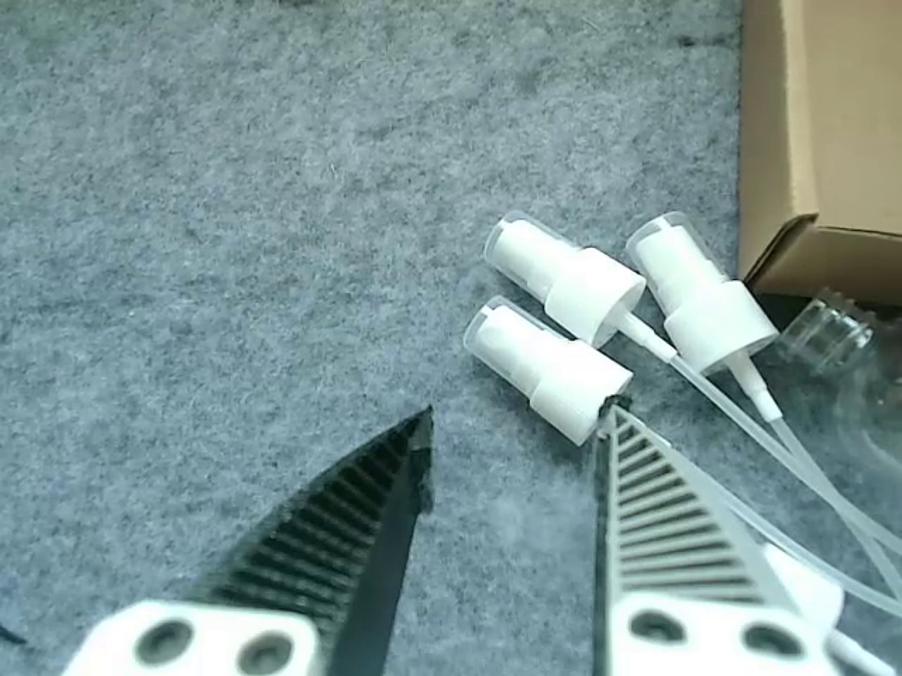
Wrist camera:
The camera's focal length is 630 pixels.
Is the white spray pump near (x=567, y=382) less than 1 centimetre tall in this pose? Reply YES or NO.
NO

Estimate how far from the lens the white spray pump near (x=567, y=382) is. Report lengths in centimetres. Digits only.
15.5

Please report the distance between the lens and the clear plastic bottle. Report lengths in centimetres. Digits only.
14.5

